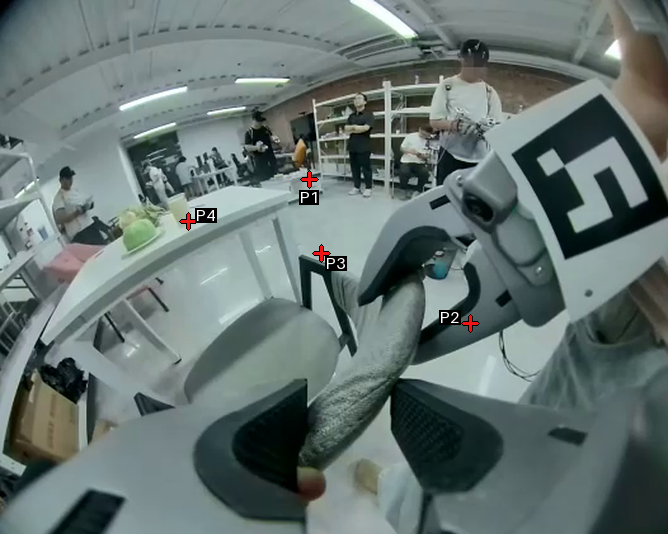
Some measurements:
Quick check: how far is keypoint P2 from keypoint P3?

5.7 ft.

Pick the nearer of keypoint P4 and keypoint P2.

Keypoint P2.

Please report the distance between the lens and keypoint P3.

6.0 ft.

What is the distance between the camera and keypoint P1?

10.9 ft.

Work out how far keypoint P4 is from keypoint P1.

10.5 ft.

